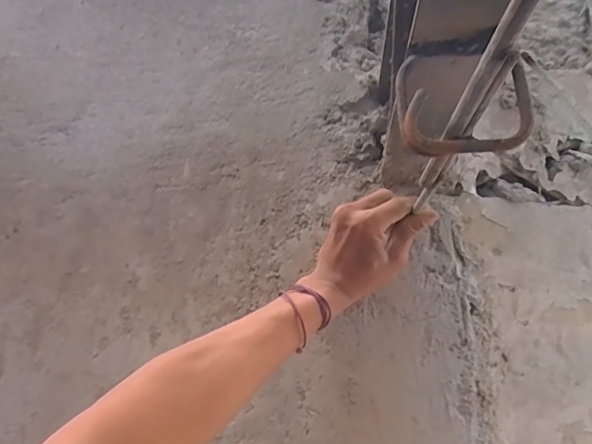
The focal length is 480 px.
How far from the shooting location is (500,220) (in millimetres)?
529

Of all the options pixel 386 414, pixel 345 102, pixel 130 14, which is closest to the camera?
pixel 386 414

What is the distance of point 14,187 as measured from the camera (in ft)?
1.839

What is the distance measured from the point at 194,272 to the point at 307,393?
170 millimetres

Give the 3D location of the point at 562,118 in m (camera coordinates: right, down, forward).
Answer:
(0.329, -0.128, 0.595)

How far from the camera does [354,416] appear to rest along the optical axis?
456 millimetres

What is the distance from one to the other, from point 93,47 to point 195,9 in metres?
0.139

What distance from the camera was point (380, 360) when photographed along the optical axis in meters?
0.470

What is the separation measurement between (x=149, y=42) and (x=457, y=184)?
0.418 metres

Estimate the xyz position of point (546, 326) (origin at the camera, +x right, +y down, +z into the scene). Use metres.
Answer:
(0.262, 0.109, 0.504)

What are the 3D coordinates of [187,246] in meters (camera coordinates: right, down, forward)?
(-0.117, 0.026, 0.523)

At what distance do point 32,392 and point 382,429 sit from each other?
0.352 meters

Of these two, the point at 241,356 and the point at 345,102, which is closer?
the point at 241,356

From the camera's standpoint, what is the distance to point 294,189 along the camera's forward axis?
0.533m

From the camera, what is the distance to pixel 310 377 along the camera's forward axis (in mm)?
471

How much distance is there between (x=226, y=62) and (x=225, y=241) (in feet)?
0.760

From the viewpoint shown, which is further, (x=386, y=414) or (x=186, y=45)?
(x=186, y=45)

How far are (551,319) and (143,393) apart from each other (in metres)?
0.416

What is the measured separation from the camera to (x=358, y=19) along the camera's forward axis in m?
0.606

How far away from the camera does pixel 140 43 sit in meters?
0.612

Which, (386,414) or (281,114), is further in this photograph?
(281,114)

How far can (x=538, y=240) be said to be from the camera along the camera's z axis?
53.1cm

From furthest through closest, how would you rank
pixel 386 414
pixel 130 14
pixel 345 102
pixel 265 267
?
pixel 130 14 → pixel 345 102 → pixel 265 267 → pixel 386 414
